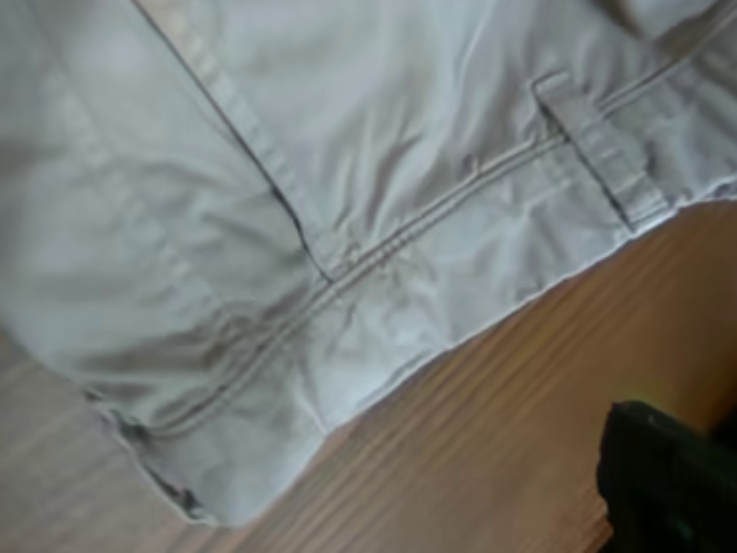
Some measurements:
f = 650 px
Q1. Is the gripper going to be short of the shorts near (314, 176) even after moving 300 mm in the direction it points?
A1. no

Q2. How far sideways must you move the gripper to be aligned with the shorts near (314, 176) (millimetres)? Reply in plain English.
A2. Measured left/right from the fingertips, the shorts near (314, 176) sits 6 mm to the right.

